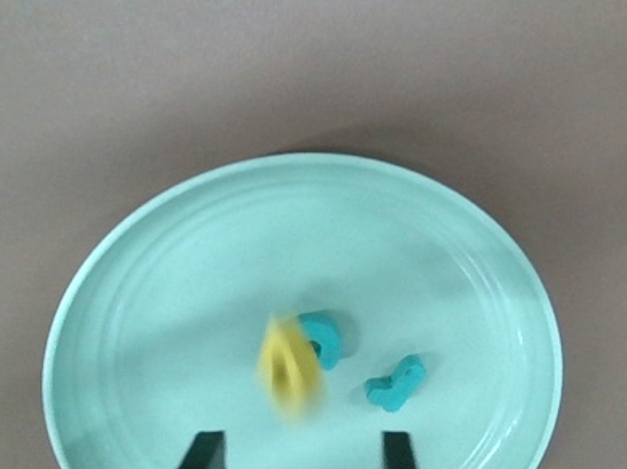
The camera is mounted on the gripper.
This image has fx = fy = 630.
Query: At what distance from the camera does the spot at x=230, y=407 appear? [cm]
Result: That's 26 cm.
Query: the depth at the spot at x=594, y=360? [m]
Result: About 0.27 m from the camera.
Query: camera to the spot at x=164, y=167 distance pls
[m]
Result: The camera is 0.23 m from the spot at x=164, y=167.
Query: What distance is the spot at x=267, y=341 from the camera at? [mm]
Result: 248 mm, roughly.
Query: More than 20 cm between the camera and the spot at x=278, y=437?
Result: Yes
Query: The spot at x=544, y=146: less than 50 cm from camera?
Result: Yes
